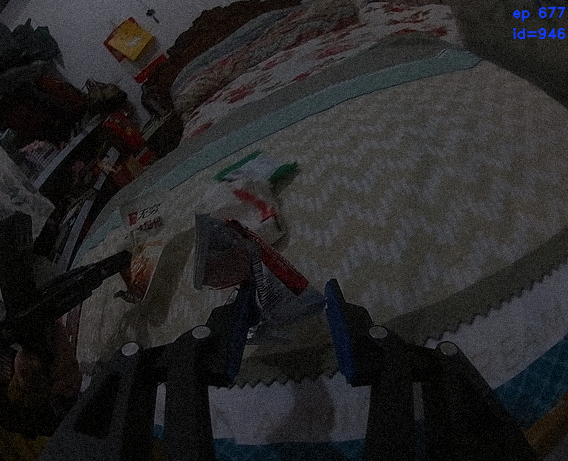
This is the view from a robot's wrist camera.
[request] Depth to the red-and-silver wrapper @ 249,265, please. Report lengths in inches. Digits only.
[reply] 4.3
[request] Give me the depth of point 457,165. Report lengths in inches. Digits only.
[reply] 5.9
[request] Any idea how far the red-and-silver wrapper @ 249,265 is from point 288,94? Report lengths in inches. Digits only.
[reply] 16.2
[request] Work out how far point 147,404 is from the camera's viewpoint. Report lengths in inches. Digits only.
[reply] 1.9
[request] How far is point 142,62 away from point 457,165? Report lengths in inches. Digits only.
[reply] 98.6
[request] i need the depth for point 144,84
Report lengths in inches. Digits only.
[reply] 64.6
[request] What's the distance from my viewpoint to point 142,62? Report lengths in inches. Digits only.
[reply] 59.8
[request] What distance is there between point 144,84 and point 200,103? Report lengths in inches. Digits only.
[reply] 43.4
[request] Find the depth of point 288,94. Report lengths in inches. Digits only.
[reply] 16.2
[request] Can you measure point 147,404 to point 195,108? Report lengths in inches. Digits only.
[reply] 57.6
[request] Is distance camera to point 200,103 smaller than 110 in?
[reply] yes
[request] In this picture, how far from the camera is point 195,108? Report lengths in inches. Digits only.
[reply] 47.5
